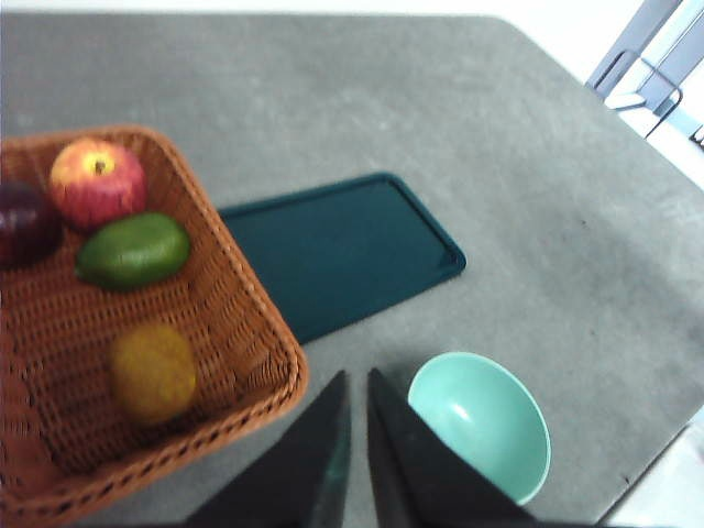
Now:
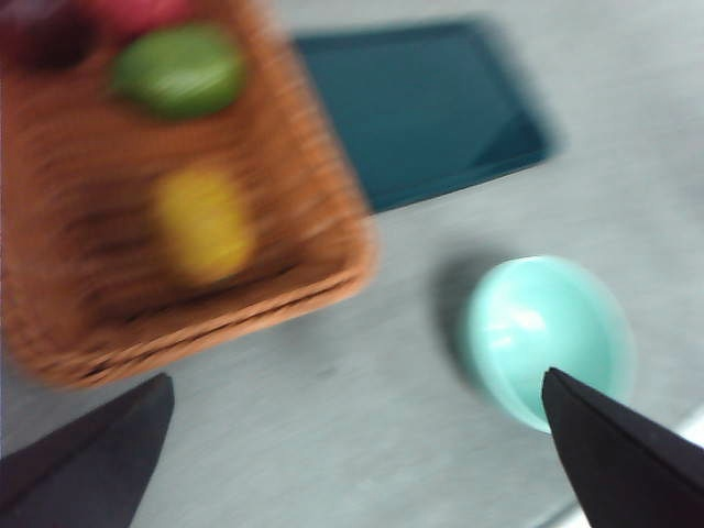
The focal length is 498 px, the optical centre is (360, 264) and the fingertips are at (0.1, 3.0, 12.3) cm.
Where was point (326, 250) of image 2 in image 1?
[263, 378]
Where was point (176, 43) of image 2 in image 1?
[132, 228]
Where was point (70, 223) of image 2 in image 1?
[36, 392]
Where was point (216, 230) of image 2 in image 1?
[165, 375]
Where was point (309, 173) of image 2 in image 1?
[246, 314]
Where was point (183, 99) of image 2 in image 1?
[136, 271]
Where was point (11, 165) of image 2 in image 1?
out of view
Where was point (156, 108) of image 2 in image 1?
[113, 282]
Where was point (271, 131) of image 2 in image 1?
[212, 286]
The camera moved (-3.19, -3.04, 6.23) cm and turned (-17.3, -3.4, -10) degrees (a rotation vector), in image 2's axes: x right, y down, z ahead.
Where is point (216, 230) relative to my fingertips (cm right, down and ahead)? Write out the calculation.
In image 1: (165, 375)
Lens distortion: small
With the camera's turn undone = (165, 375) rotated by (17.3, 3.4, 10) degrees = (198, 191)
Parallax in y = 191 - 230 = -39 px
Pixels from centre = 191 - 264 = -73 px
Depth = (focal length * move down - pixels from centre * move ahead) / parallax = (498 * (-3.04) - (-73) * 6.23) / (-39) = (-1513.92 - (-454.79)) / (-39) = -1059.13 / (-39) = 27.2 cm
Right of the camera = (x - centre x) * depth / focal length = (216 - 360) * 27.2 / 498 = -7.9 cm
Down from the camera = (y - centre y) * depth / focal length = (230 - 264) * 27.2 / 498 = -1.9 cm
From the fingertips = (right, down, depth) - fingertips = (-7.9, -1.9, 27.2) - (0.1, 3.0, 12.3) = (-8.0, -4.9, 14.9) cm
Between the fingers? no
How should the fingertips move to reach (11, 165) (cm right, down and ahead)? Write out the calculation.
In image 1: out of view, so can't triangulate
Estimated depth: about 27.6 cm
Right of the camera = (x - centre x) * depth / focal length = (11 - 360) * 27.6 / 498 = -19.3 cm
Down from the camera = (y - centre y) * depth / focal length = (165 - 264) * 27.6 / 498 = -5.5 cm
From the fingertips = (right, down, depth) - fingertips = (-19.3, -5.5, 27.6) - (0.1, 3.0, 12.3) = (-19.4, -8.5, 15.3) cm
Between the fingers? no
